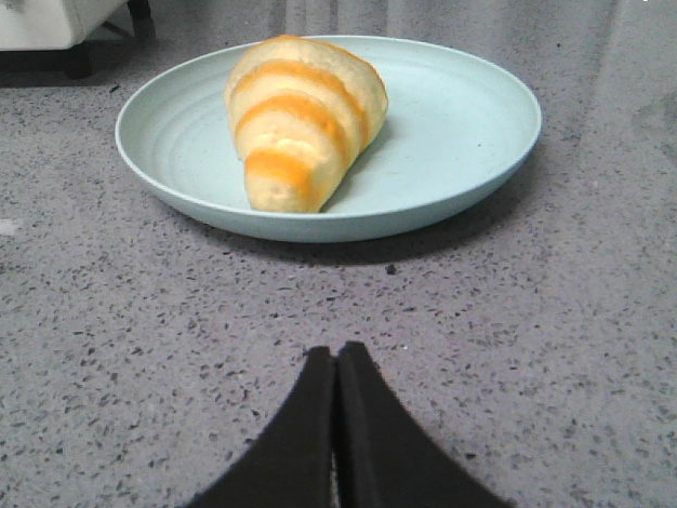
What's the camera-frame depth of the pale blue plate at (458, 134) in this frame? Maybe 28.0cm.
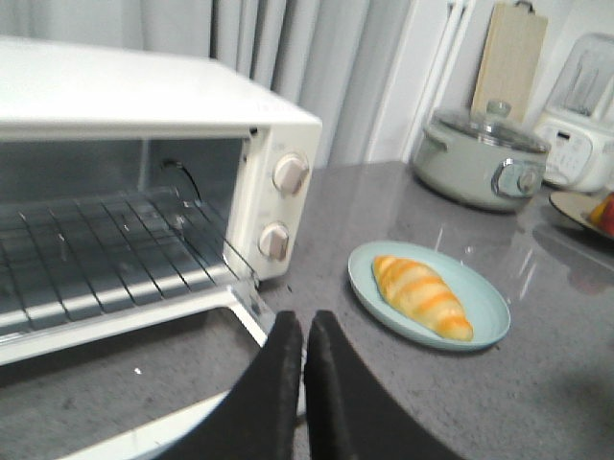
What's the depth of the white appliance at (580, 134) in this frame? Maybe 110.8cm.
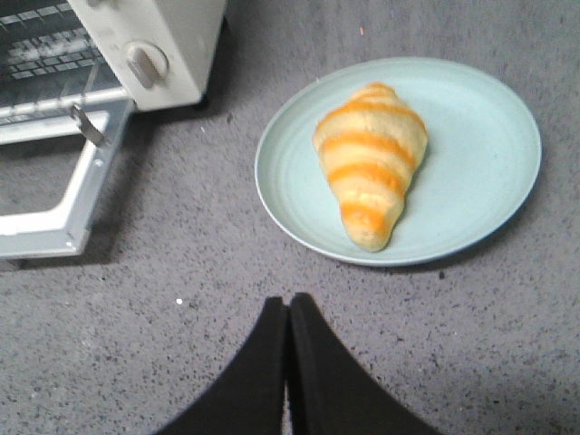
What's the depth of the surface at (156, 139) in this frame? Maybe 43.4cm.
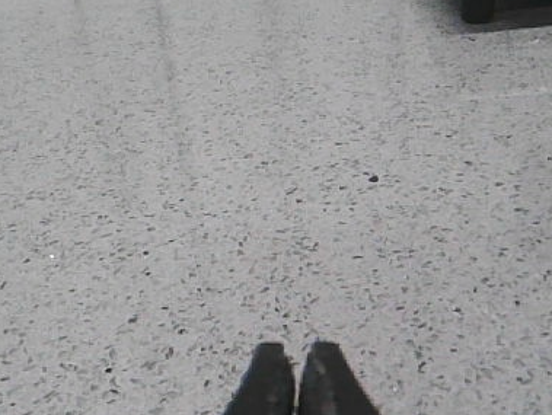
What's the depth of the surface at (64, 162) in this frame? Maybe 30.7cm.
